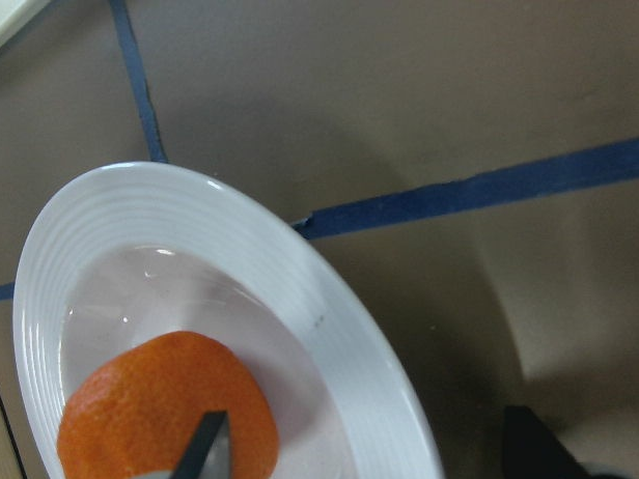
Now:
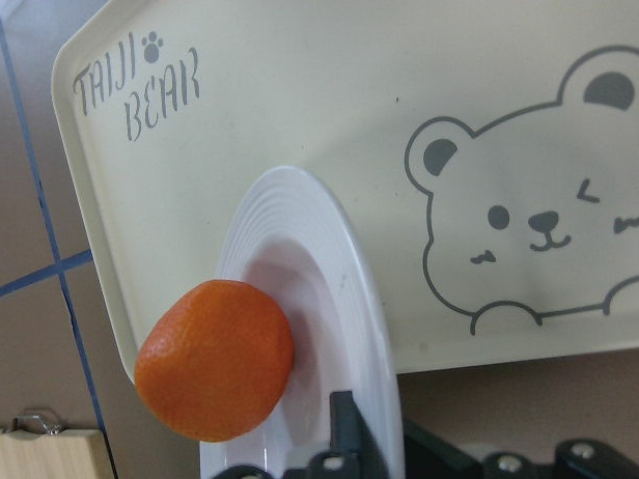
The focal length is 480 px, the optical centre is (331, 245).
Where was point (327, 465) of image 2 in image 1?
on the gripper
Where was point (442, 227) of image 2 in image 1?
out of view
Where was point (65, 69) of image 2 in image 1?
out of view
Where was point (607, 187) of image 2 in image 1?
out of view
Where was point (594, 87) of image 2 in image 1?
out of view
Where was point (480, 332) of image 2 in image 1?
out of view
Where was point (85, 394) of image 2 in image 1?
out of view
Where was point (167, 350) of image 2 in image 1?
moved
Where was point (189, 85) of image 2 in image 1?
out of view
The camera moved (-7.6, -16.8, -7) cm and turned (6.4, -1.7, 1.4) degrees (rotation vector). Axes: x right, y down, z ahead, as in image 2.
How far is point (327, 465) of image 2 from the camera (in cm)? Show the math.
Same point in image 1: it moves with the camera, so can't triangulate
Estimated depth ≈ 10.9 cm
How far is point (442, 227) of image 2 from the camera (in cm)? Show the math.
Same point in image 1: out of view, so can't triangulate
Estimated depth ≈ 22.4 cm
